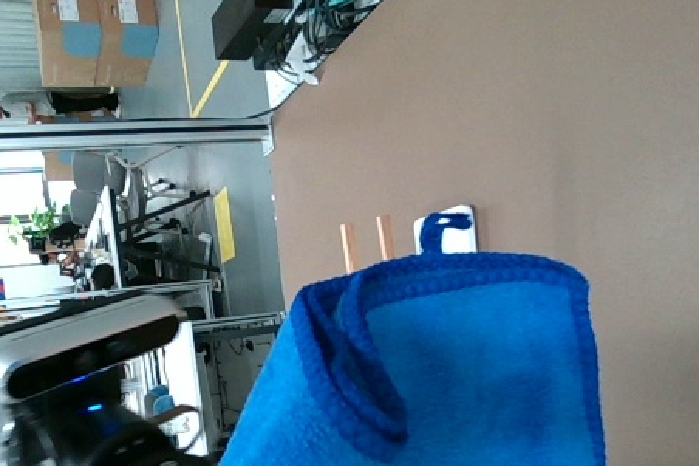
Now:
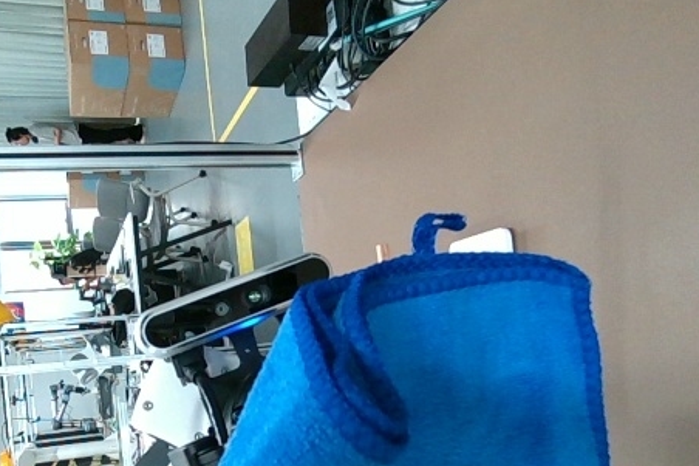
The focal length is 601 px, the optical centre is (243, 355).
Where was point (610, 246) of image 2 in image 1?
[563, 224]
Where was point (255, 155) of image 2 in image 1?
[227, 130]
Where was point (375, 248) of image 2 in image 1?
[344, 224]
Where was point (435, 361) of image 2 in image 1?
moved
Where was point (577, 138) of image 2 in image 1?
[533, 116]
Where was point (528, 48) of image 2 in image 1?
[486, 25]
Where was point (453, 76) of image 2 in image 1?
[416, 52]
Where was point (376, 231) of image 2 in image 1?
[347, 205]
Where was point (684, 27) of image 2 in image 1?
[630, 8]
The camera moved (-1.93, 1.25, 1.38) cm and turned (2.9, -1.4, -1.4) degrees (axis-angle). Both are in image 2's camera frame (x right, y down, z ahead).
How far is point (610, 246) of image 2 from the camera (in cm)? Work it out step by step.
Match in image 1: (563, 224)
Lens distortion: small
Without the rotation = (563, 224) rotated by (-2.9, 1.4, 1.4) degrees = (582, 262)
Shift in x = 582 − 610 = -28 px
Pixels from centre = 582 − 243 = 339 px
Depth = (focal length × move right − pixels from centre × move ahead) / shift = (601 × (-1.93) − 339 × 1.38) / (-28) = (-1159.93 − 467.82) / (-28) = -1627.75 / (-28) = 58.1 cm
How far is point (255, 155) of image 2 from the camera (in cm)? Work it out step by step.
Match in image 1: (227, 130)
Lens distortion: small
Without the rotation = (227, 130) rotated by (-2.9, 1.4, 1.4) degrees = (247, 164)
Shift in y = 164 − 155 = 9 px, too small to triangulate
Estimated depth ≈ 118.4 cm
